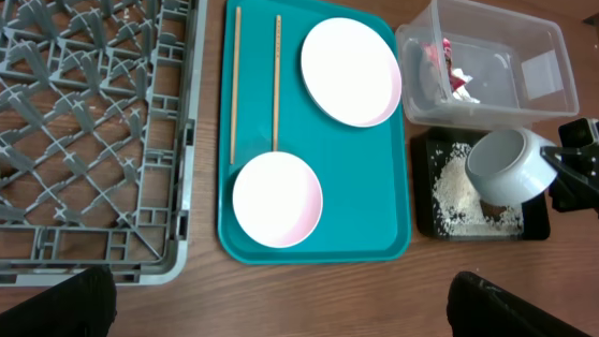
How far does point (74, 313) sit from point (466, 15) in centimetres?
70.6

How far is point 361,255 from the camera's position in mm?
517

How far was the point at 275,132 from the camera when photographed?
1.643 ft

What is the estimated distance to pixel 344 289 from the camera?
19.92 inches

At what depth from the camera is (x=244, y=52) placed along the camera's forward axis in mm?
507

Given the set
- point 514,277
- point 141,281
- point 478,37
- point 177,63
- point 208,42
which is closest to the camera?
point 141,281

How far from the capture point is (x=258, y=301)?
45.4 cm

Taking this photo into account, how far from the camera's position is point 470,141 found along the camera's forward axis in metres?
0.652

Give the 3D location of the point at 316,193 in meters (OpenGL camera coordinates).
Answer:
(0.021, -0.033, -0.464)

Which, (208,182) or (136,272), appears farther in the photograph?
(208,182)

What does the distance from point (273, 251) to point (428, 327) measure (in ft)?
0.930

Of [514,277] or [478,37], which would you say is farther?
[478,37]

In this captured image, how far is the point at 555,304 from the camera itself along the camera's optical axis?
67.7 cm

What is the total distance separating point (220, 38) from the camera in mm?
499

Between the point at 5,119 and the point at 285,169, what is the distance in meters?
0.324

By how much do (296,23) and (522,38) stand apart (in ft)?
1.540

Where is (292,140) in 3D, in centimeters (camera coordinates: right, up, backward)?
(-1.1, 4.2, -51.4)

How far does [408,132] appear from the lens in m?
0.612

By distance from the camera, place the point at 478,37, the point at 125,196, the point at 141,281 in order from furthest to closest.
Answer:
1. the point at 478,37
2. the point at 125,196
3. the point at 141,281

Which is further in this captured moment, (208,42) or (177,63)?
(208,42)

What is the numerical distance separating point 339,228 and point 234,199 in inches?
7.06

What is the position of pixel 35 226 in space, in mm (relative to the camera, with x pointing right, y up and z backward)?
(-276, -61, -350)
